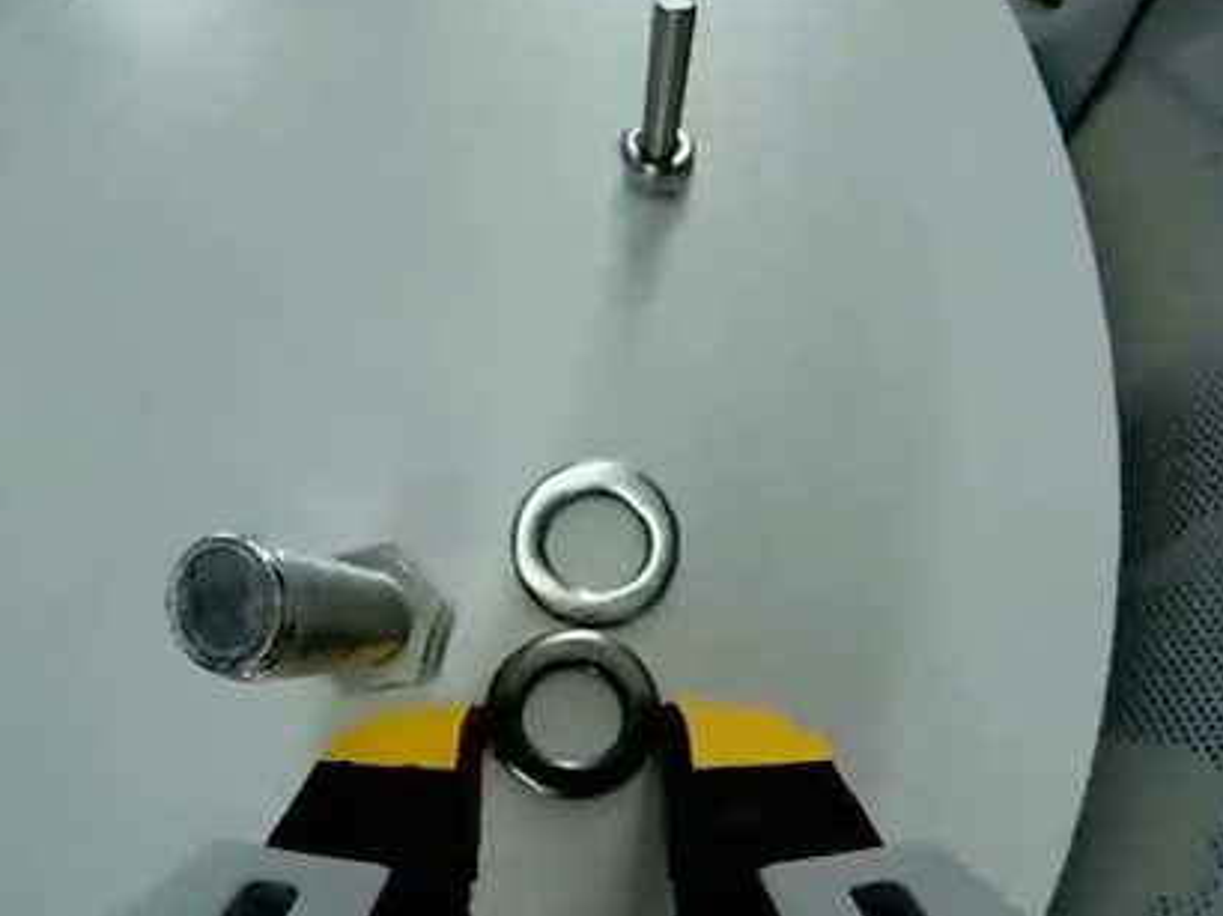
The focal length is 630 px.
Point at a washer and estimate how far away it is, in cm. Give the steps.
Position in the image: (598, 475)
Opposite edges: (511, 543), (678, 543)
Size in pixels = 678 - 511 = 167 px
True size ≈ 3.7 cm
Distance = focal length × true size / size in pixels = 630 × 3.7 / 167 = 14.0 cm
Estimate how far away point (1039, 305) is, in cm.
15.4
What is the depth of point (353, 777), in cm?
8.0
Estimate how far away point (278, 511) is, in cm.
14.2
